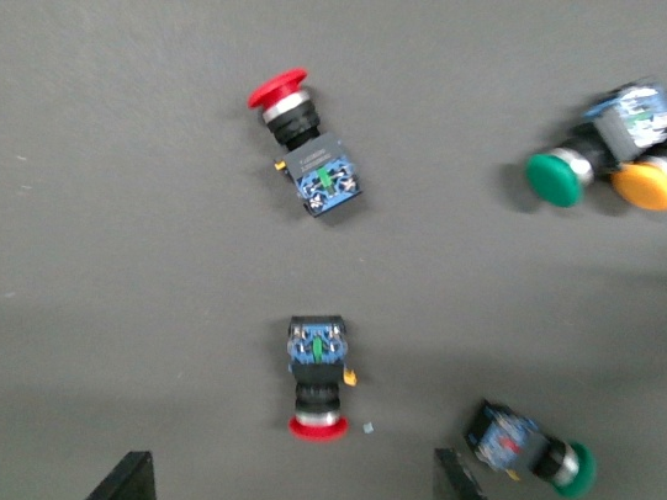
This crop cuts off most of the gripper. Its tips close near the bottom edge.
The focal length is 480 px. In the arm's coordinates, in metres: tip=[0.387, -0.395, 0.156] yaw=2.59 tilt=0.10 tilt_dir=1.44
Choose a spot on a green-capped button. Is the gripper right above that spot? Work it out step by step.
Green-capped button: pixel (556, 180)
Where the gripper would land: (299, 363)
Gap right in the image ≈ 0.158 m
Gap up in the image ≈ 0.108 m
Image right, in the arm's axes = (cos(yaw), sin(yaw)) = (cos(2.59), sin(2.59)) = (-0.852, 0.524)
Image up, in the arm's axes = (-sin(yaw), cos(yaw)) = (-0.524, -0.852)
Move = gap right × image right + gap up × image up = 0.158 × (-0.852, 0.524) + 0.108 × (-0.524, -0.852) = (-0.191, -0.009) m
Goal = tip + move = (0.387, -0.395) + (-0.191, -0.009) = (0.196, -0.404) m
Distance to move = √((-0.191)² + (-0.009)²) = 0.191 m
Lined up (within 0.02 m)? 0.191 ≥ 0.02, so no
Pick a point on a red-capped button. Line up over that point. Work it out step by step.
Red-capped button: pixel (318, 383)
Where the gripper would land: (299, 363)
Gap right in the image ≈ 0.011 m
Gap up in the image ≈ -0.014 m
Image right, in the arm's axes = (cos(yaw), sin(yaw)) = (cos(2.59), sin(2.59)) = (-0.852, 0.524)
Image up, in the arm's axes = (-sin(yaw), cos(yaw)) = (-0.524, -0.852)
Move = gap right × image right + gap up × image up = 0.011 × (-0.852, 0.524) + (-0.014) × (-0.524, -0.852) = (-0.002, 0.018) m
Goal = tip + move = (0.387, -0.395) + (-0.002, 0.018) = (0.385, -0.377) m
Distance to move = √((-0.002)² + 0.018²) = 0.018 m
Lined up before the move (within 0.02 m)? 0.018 < 0.02, so yes
